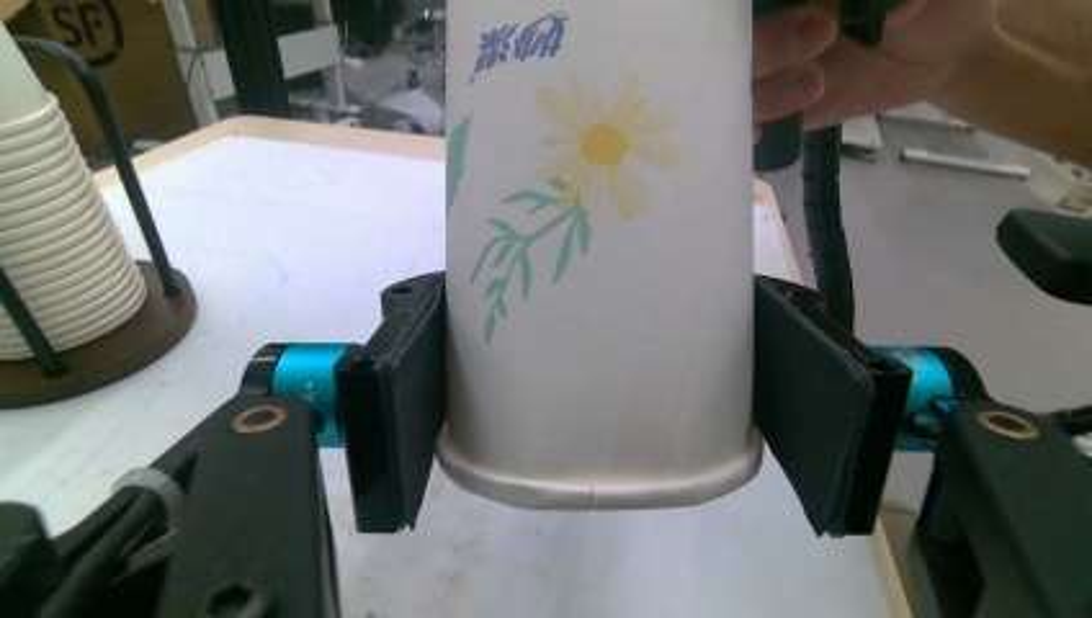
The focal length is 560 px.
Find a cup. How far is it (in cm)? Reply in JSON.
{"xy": [598, 258], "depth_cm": 8.2}
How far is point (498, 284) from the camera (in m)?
0.086
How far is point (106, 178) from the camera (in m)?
0.433
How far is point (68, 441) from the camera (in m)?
0.225
